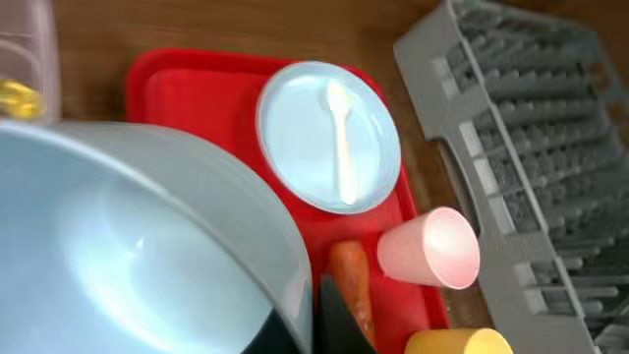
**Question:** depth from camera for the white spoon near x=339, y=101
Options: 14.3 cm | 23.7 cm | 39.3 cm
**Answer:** 39.3 cm

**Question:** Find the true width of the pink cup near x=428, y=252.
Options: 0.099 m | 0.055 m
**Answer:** 0.099 m

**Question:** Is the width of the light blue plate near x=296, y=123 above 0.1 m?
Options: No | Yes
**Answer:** Yes

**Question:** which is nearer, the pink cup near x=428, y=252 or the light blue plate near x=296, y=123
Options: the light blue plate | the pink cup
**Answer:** the pink cup

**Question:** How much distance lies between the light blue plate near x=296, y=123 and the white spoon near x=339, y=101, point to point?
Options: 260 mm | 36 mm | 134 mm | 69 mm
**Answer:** 69 mm

